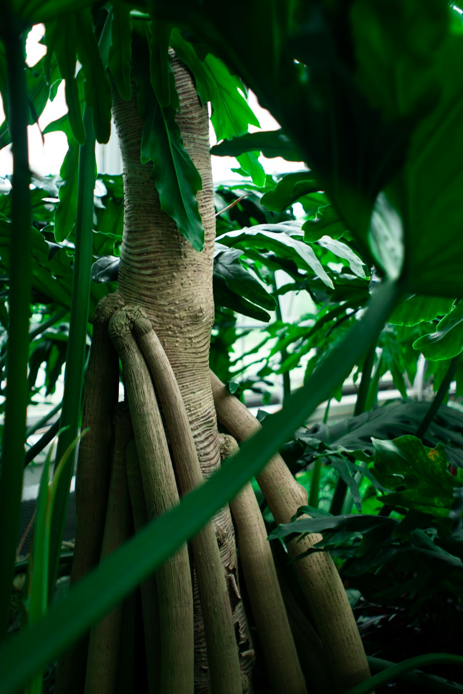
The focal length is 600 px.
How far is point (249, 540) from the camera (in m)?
0.991
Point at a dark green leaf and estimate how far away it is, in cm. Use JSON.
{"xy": [169, 155], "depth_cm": 89.8}
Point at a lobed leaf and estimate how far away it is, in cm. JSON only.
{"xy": [278, 246], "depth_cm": 113.8}
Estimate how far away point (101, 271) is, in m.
1.027
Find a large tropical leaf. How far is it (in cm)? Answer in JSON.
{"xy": [222, 101], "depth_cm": 106.3}
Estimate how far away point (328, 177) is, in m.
0.515
